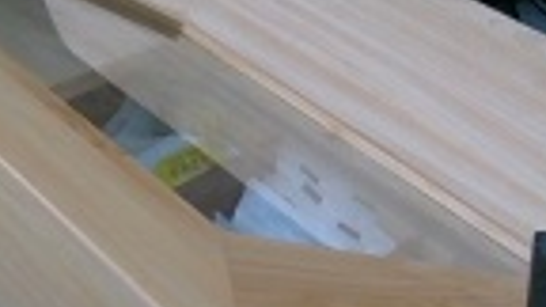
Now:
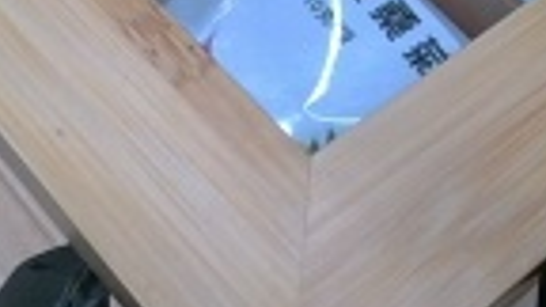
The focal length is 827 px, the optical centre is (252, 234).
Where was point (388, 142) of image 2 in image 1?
out of view
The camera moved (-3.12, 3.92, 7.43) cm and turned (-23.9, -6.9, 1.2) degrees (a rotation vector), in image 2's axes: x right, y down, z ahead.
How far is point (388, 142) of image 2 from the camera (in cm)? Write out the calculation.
Match in image 1: out of view, so can't triangulate
Depth by eye ≈ 8.7 cm
